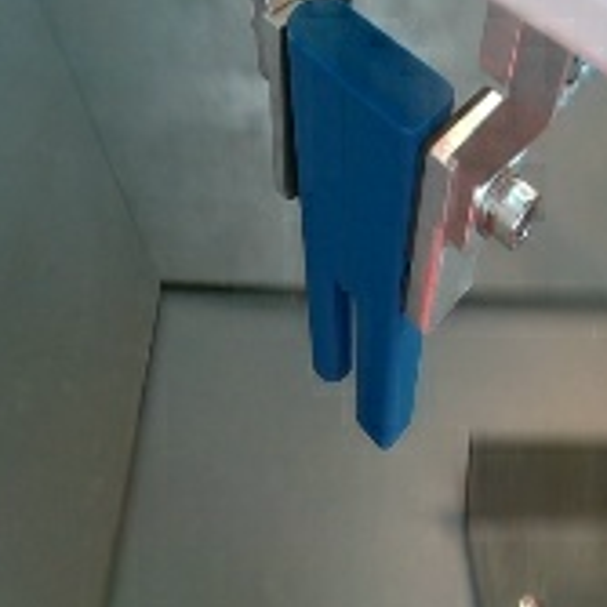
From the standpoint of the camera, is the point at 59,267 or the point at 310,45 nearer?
the point at 310,45

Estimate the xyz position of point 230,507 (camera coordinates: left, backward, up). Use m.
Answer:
(0.044, -0.342, -0.092)

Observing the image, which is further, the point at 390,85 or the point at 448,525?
the point at 448,525

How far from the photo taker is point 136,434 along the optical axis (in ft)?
1.206

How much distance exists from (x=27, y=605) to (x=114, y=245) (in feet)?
0.626

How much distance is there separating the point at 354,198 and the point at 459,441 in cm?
27.7

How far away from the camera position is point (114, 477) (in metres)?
0.335

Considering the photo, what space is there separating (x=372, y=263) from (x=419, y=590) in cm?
23.2

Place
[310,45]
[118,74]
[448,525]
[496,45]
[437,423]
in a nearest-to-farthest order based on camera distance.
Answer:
[496,45]
[310,45]
[448,525]
[437,423]
[118,74]

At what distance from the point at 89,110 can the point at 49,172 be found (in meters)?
0.067

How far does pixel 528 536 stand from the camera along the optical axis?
33.0cm

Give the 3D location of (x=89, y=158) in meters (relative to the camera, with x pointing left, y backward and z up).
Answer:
(0.149, -0.408, 0.076)

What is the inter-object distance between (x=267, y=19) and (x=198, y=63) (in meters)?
0.317

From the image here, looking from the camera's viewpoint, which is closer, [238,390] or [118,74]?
[238,390]

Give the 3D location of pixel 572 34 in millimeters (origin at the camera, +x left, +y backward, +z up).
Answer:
(-33, -70, 25)

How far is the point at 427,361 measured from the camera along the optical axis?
410 millimetres

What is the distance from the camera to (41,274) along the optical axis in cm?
34.2

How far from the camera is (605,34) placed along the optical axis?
66mm

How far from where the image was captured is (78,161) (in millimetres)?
399

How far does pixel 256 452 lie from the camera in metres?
0.363

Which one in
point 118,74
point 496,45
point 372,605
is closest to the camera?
point 496,45

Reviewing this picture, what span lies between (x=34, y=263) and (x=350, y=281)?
0.258 m

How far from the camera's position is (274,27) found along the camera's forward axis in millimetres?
128
